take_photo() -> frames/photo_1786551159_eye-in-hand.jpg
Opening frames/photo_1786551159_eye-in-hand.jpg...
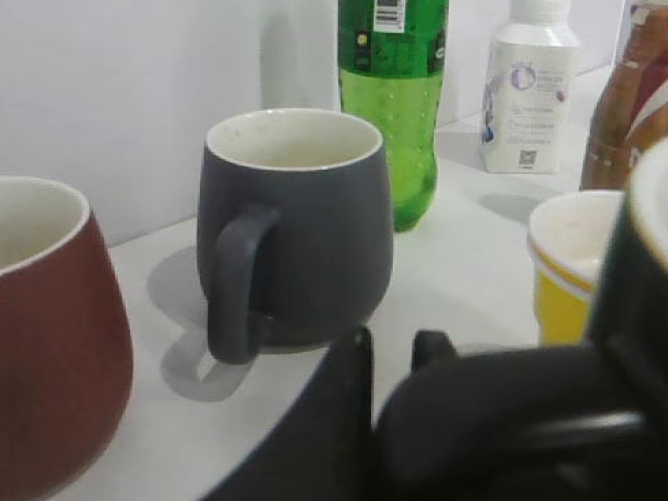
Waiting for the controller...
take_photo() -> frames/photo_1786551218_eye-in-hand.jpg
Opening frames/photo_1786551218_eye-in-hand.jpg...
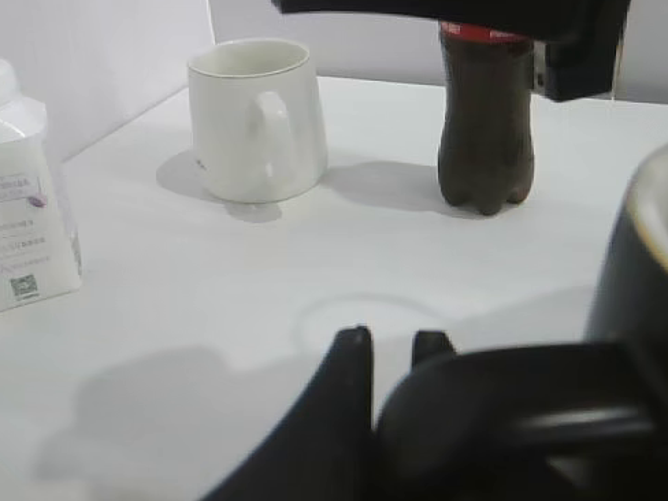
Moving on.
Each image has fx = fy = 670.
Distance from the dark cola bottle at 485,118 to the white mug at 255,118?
about 13.9 cm

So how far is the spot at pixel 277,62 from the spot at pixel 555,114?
about 23.9 cm

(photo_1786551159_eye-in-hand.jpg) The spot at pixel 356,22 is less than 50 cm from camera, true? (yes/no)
yes

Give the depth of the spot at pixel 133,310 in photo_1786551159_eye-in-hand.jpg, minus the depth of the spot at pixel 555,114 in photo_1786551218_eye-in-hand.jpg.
-22.0 cm

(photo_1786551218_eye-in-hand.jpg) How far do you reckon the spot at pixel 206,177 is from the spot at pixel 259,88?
about 8.1 cm

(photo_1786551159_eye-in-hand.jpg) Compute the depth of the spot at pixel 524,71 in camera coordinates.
about 43.2 cm

